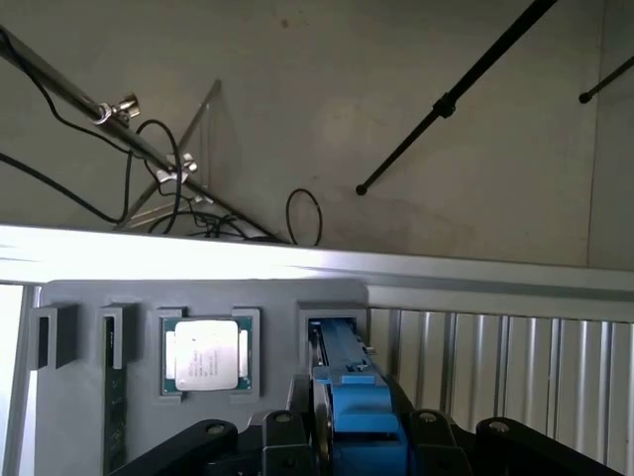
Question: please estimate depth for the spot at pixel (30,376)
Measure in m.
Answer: I'd estimate 0.244m.

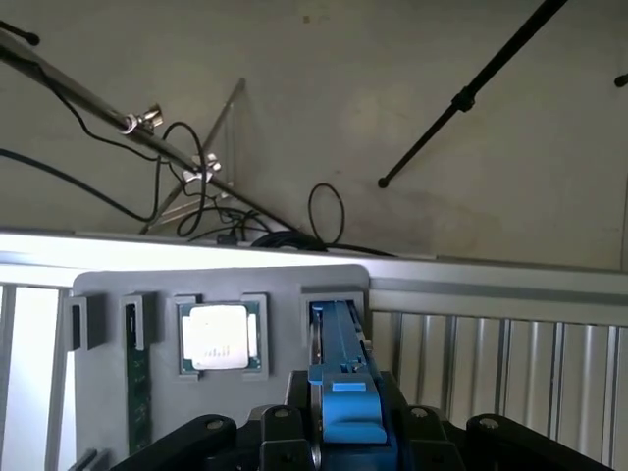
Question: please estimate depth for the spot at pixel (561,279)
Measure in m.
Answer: I'd estimate 0.280m.

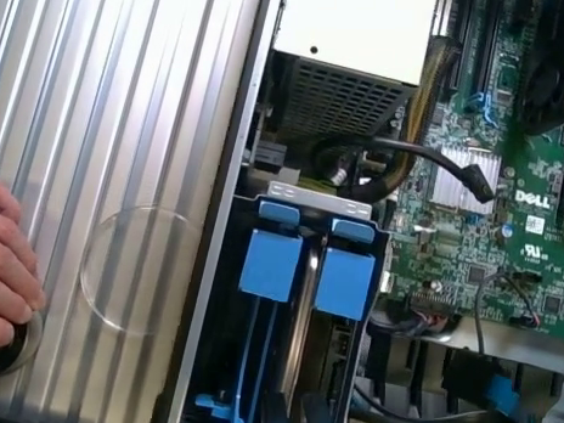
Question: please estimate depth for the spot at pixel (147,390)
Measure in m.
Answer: I'd estimate 0.337m.

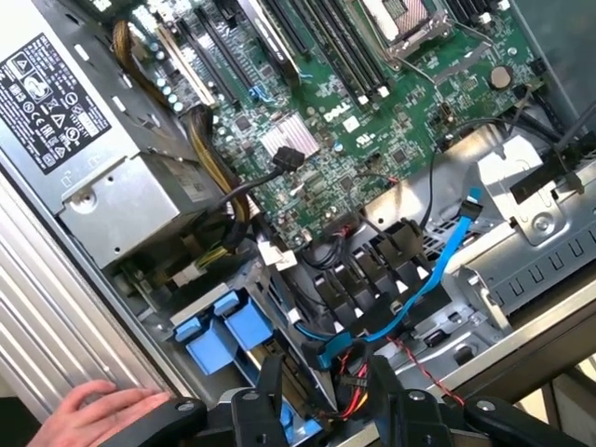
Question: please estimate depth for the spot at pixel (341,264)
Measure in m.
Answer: I'd estimate 0.327m.

